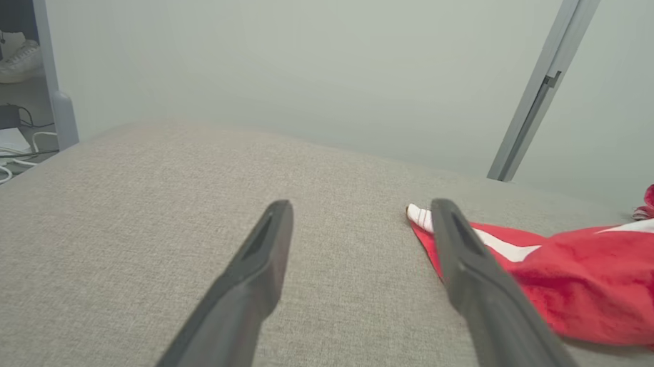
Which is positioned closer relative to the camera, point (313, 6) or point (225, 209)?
point (225, 209)

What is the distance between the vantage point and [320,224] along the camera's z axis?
302 mm

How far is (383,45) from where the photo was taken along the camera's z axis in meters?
0.644

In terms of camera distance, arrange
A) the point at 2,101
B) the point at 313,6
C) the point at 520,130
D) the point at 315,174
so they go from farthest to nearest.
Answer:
the point at 2,101
the point at 520,130
the point at 313,6
the point at 315,174

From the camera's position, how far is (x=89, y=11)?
67.7cm

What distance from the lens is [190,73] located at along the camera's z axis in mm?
716

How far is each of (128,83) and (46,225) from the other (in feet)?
1.833

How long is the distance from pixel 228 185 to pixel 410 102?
1.516 feet

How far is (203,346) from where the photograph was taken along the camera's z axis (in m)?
0.063

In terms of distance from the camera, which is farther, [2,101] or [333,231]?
[2,101]

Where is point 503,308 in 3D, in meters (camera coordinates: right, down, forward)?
(0.035, 0.025, 0.064)

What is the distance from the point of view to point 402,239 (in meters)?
0.295

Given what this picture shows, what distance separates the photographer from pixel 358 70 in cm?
67.1

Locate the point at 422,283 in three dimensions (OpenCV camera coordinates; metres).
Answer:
(0.071, 0.075, 0.253)

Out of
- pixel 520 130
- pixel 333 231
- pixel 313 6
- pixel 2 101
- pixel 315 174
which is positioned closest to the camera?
pixel 333 231

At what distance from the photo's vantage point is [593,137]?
0.681 m

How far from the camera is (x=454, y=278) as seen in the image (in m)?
0.080

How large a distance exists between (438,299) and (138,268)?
204 millimetres

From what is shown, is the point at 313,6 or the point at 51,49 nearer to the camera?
the point at 313,6

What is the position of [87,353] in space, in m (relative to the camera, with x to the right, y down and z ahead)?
(-0.123, 0.088, 0.191)

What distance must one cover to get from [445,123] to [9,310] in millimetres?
674

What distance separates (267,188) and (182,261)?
0.114 metres

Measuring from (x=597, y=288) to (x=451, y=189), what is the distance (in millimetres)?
202
